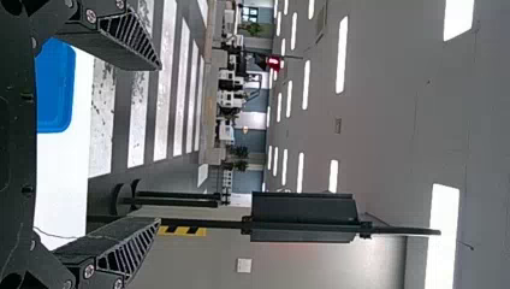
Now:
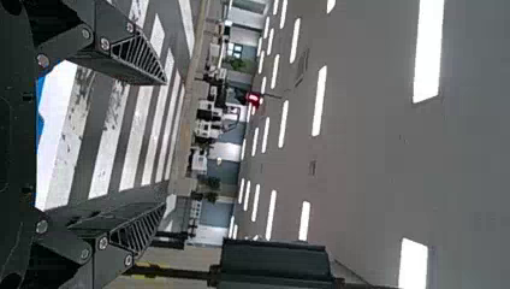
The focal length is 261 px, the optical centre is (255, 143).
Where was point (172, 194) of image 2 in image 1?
[203, 164]
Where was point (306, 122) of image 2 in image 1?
[329, 79]
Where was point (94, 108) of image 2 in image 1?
[120, 83]
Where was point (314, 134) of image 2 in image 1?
[338, 90]
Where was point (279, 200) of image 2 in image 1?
[307, 162]
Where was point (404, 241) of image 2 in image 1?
[435, 186]
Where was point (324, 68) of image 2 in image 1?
[345, 18]
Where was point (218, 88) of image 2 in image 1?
[237, 56]
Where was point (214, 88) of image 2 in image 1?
[233, 56]
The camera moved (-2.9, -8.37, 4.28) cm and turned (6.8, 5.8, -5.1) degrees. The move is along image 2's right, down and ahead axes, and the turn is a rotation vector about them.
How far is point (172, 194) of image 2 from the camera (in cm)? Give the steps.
Match in image 1: (203, 164)
Lens distortion: small
With the camera's turn undone = (203, 164) rotated by (-6.8, -5.8, 5.1) degrees = (171, 190)
Shift in y = 190 - 194 = -4 px, too small to triangulate
Depth ≈ 602.5 cm
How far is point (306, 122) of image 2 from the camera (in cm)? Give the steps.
Match in image 1: (329, 79)
Lens distortion: small
With the camera's turn undone = (329, 79) rotated by (-6.8, -5.8, 5.1) degrees = (304, 117)
Shift in y = 117 - 122 = -5 px, too small to triangulate
Depth ≈ 493.5 cm
